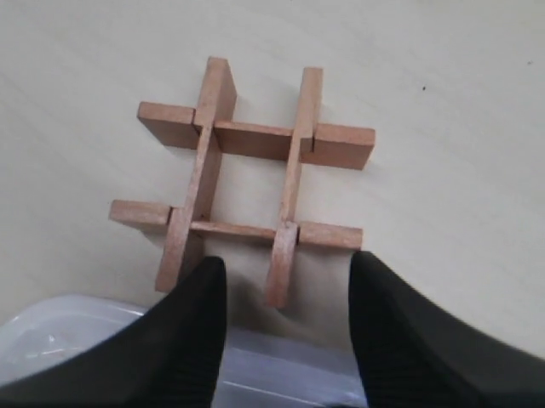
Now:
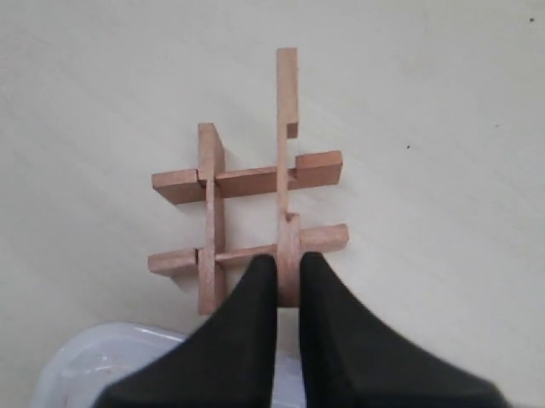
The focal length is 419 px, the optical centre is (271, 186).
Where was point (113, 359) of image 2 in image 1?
[65, 339]
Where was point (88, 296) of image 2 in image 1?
[35, 265]
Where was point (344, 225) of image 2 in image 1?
moved
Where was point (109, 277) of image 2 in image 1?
[60, 243]
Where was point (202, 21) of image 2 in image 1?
out of view
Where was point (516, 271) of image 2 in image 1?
out of view
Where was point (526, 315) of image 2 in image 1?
out of view
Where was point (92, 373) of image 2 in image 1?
[40, 357]
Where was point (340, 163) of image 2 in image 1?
moved
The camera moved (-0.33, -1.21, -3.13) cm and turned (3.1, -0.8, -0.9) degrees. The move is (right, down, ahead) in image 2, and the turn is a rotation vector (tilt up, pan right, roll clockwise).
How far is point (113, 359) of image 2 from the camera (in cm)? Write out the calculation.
In image 1: (65, 339)
Lens distortion: small
Corrected for the turn = (65, 339) rotated by (-3.1, 0.8, 0.9) degrees = (65, 361)
Disparity in x = 65 − 113 = -48 px
Pixels from centre = 65 − 271 = -206 px
Depth = (focal length × move right − pixels from centre × move ahead) / disparity = (419 × (-0.33) − (-206) × (-3.13)) / (-48) = (-138.27 − 644.78) / (-48) = -783.05 / (-48) = 16.3 cm
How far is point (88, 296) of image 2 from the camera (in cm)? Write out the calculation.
In image 1: (35, 265)
Lens distortion: small
Corrected for the turn = (35, 265) rotated by (-3.1, 0.8, 0.9) degrees = (39, 284)
Disparity in x = 39 − 88 = -49 px
Pixels from centre = 39 − 271 = -232 px
Depth = (focal length × move right − pixels from centre × move ahead) / disparity = (419 × (-0.33) − (-232) × (-3.13)) / (-49) = (-138.27 − 726.16) / (-49) = -864.43 / (-49) = 17.6 cm
